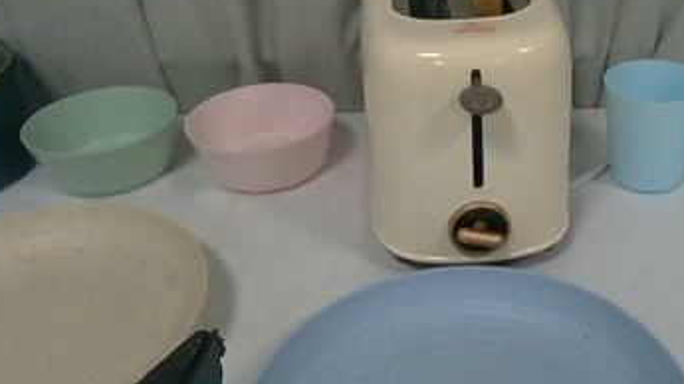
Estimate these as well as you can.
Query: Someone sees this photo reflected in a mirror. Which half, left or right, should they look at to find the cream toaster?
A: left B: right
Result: A: left
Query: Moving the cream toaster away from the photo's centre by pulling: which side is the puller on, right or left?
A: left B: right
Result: B: right
